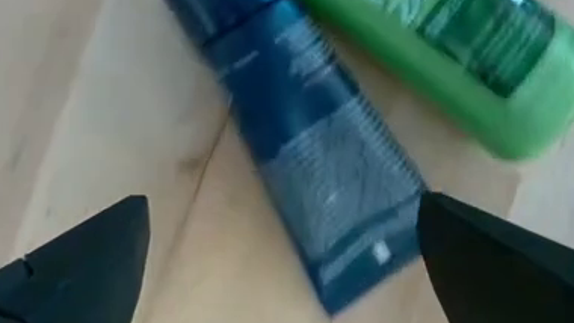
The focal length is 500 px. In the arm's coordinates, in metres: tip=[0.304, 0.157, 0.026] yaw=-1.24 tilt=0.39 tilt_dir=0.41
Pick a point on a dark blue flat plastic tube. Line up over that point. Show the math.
Dark blue flat plastic tube: pixel (299, 127)
Going straight down, the gripper lands at: (292, 213)
Gap right in the picture ≈ 0.001 m
Gap up in the picture ≈ 0.023 m
Picture right, in the arm's axes = (cos(yaw), sin(yaw)) = (cos(-1.24), sin(-1.24)) = (0.325, -0.946)
Picture up, in the arm's axes = (-sin(yaw), cos(yaw)) = (0.946, 0.325)
Move = gap right * picture right + gap up * picture up = 0.001 * (0.325, -0.946) + 0.023 * (0.946, 0.325) = (0.022, 0.007) m
Goal = tip + move = (0.304, 0.157) + (0.022, 0.007) = (0.326, 0.164) m
Distance to move = sqrt(0.022^2 + 0.007^2) = 0.023 m
Lined up already (within 0.02 m)? 0.023 >= 0.02, so no
